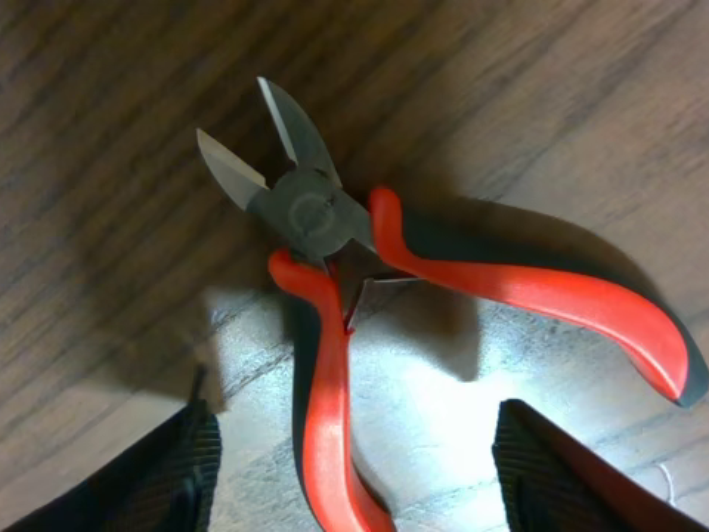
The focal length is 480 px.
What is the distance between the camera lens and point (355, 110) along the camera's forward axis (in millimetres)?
82

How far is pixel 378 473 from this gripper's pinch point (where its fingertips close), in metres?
0.025

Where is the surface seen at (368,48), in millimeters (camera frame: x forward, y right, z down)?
(79, 2, -36)

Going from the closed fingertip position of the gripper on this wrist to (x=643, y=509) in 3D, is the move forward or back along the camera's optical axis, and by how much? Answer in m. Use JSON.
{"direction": "back", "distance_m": 0.035}

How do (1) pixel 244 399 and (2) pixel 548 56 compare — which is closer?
(2) pixel 548 56

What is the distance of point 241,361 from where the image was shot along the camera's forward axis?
9.9 cm

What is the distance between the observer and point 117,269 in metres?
0.090

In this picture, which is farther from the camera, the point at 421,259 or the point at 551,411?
the point at 551,411

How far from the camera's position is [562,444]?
77mm

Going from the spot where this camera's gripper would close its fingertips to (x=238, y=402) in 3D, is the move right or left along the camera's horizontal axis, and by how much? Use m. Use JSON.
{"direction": "left", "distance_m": 0.025}

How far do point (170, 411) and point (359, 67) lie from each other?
79 mm

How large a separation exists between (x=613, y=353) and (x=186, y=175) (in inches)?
3.81

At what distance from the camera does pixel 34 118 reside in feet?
0.258

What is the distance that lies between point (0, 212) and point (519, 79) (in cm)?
9.4

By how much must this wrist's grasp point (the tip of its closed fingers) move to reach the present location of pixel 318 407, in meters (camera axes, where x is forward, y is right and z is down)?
(-0.005, -0.007, -0.008)

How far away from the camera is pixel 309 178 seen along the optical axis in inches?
3.02

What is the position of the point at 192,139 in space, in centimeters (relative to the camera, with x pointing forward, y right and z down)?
(8.2, -2.8, -2.2)

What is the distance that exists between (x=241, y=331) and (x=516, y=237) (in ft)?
0.189

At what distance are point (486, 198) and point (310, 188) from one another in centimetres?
3.4

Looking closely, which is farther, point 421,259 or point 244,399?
point 244,399

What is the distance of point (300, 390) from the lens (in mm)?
102

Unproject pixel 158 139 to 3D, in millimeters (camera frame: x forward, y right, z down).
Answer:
(81, -33, -22)

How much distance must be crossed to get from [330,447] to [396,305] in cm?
3.1

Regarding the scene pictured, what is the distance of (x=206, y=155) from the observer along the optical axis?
0.081m

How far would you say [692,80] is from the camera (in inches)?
3.34
